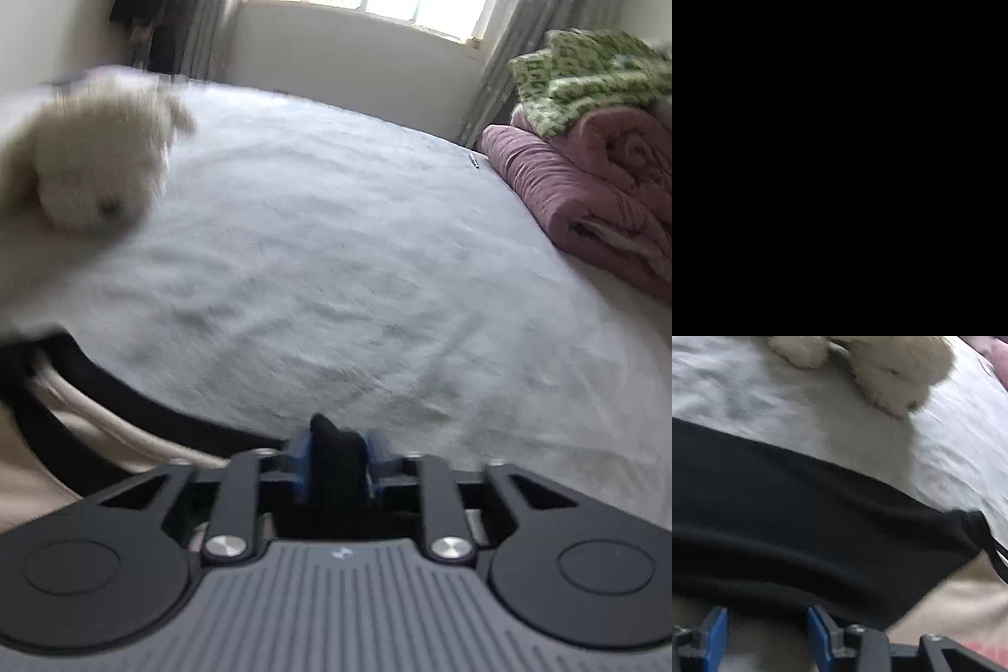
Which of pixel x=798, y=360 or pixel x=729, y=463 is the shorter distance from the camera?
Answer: pixel x=729, y=463
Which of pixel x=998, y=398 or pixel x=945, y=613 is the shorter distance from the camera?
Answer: pixel x=945, y=613
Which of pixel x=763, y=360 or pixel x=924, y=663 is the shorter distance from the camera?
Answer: pixel x=924, y=663
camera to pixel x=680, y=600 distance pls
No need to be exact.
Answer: 6 in
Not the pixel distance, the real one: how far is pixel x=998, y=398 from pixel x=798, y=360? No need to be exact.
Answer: 29 in
